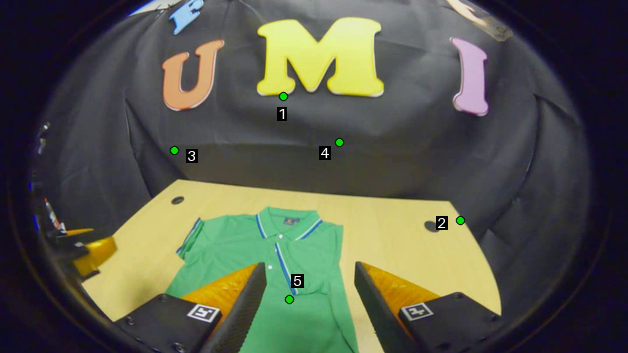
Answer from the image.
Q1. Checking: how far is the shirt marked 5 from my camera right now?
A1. Looks like 26.6cm.

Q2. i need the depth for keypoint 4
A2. It's roughly 51.6cm from the lens.

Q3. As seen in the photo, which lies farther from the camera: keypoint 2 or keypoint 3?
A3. The farther one is keypoint 3.

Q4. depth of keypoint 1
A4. Estimated at 48.1cm.

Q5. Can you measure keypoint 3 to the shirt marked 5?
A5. Estimated: 71.3cm.

